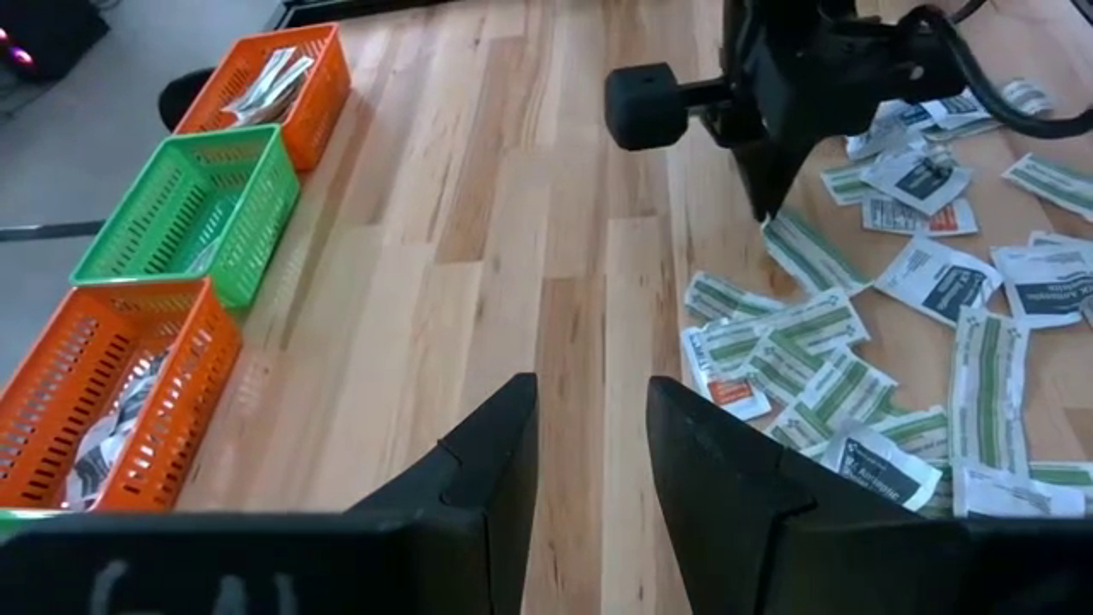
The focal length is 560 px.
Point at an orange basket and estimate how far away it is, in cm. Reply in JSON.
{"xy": [120, 323], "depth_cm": 39.4}
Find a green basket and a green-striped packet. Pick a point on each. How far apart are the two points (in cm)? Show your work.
Green basket: pixel (195, 224), depth: about 46.7 cm
Green-striped packet: pixel (806, 255), depth: about 34.2 cm
Offset in the image plane: about 46.3 cm
Depth offset = 46.7 - 34.2 = 12.5 cm
Distance = sqrt(offset in the image plane^2 + depth offset^2) = sqrt(46.3^2 + 12.5^2) = 48.0 cm
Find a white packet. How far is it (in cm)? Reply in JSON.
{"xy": [935, 275], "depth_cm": 31.6}
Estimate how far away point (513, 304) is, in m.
0.366
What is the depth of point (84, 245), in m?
1.912
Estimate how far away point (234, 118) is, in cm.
49.6
